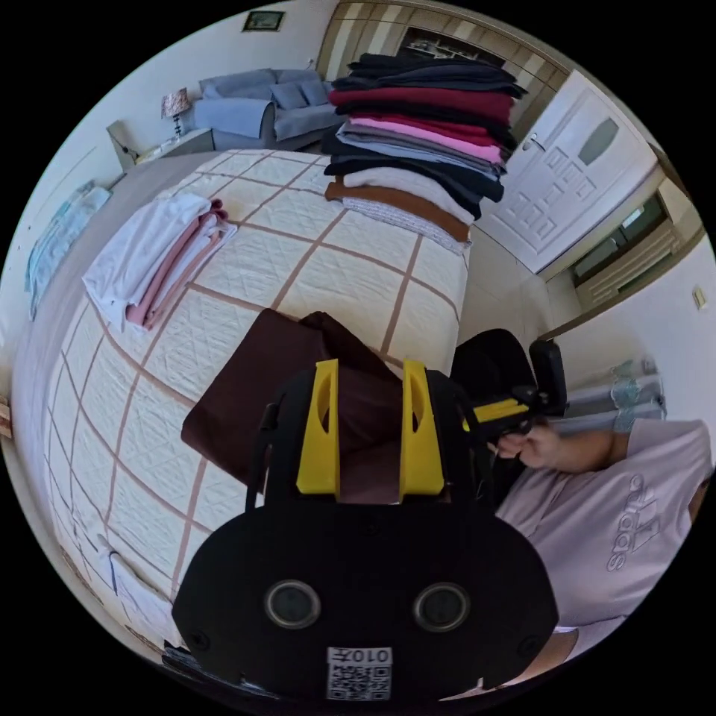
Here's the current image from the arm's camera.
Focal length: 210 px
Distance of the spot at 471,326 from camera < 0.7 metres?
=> no
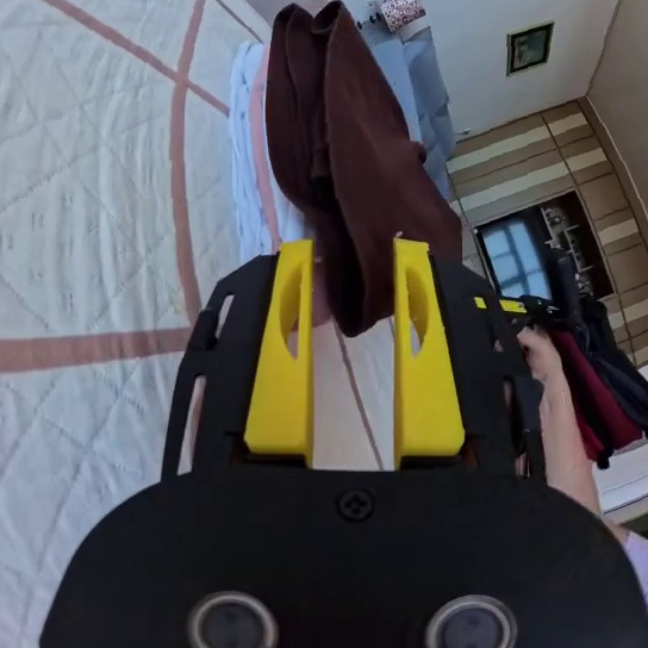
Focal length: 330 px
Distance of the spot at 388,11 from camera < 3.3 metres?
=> yes
